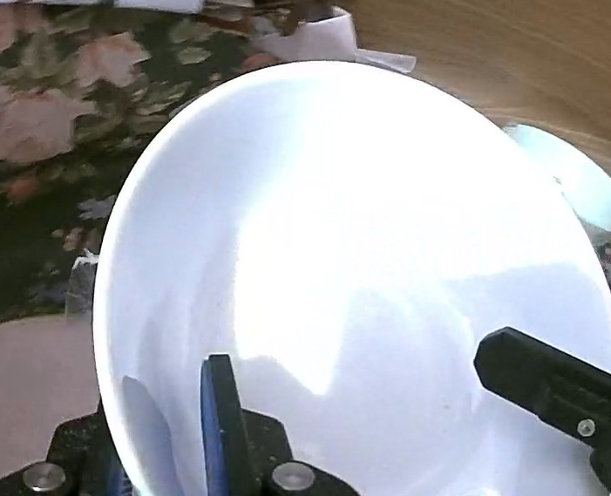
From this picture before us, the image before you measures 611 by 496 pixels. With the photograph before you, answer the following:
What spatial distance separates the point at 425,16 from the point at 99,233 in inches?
12.26

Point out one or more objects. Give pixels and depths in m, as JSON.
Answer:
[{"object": "white plate", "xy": [347, 286], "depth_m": 0.156}]

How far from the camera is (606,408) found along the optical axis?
0.11m

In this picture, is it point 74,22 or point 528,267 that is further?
point 74,22

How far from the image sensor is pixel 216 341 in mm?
135

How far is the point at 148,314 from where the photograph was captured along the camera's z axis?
0.11m

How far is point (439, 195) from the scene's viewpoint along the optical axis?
16.6 centimetres

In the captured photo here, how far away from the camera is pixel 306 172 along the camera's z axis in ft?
0.51

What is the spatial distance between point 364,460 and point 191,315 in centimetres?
6.2

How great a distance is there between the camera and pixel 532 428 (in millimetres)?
145

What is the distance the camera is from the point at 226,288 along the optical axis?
0.461 ft

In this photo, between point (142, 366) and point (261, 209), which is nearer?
point (142, 366)

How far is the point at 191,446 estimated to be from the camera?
0.392ft

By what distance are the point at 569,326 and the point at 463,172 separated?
0.192 ft

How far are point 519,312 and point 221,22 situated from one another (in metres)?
0.21

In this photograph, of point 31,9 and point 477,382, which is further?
point 31,9

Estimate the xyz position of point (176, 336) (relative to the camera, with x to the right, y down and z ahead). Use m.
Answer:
(-0.031, 0.022, 0.128)

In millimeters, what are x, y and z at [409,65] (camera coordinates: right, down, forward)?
(95, -154, 440)
